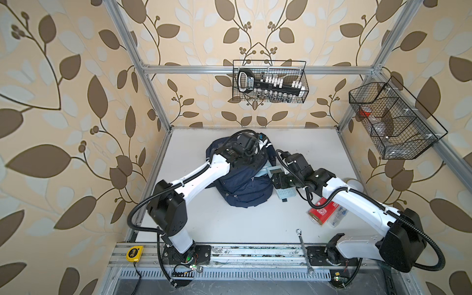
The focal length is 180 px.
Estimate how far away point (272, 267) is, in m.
0.729
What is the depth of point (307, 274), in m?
0.712
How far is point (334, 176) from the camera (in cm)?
56.6
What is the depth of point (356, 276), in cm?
70.1
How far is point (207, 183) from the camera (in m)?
0.523
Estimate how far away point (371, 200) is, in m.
0.466
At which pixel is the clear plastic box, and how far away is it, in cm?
(337, 217), 84.4 cm
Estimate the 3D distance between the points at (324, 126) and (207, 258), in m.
1.064
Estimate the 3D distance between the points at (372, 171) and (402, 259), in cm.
66.1
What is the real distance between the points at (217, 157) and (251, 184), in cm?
30.4
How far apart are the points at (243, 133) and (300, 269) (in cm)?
59.0
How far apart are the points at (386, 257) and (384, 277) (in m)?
0.392
